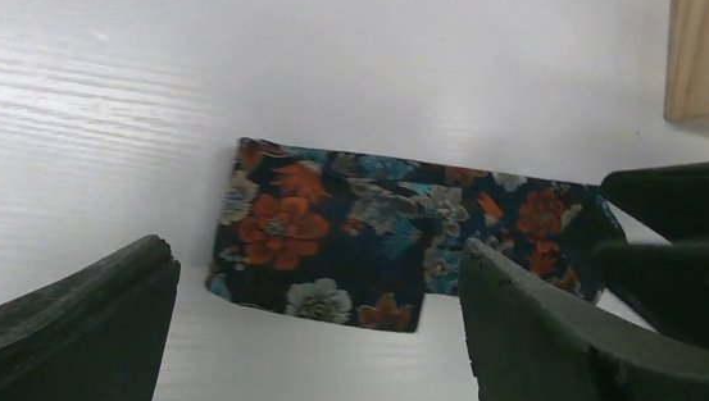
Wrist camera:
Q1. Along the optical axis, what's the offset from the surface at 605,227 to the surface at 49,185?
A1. about -13.0 centimetres

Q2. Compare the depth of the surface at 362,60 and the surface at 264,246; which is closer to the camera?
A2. the surface at 264,246

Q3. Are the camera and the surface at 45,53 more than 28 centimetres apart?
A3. no

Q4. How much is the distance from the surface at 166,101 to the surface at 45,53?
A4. about 5.1 centimetres

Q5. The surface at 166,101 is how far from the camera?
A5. about 24.4 centimetres

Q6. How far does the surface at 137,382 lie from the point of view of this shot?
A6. about 12.0 centimetres

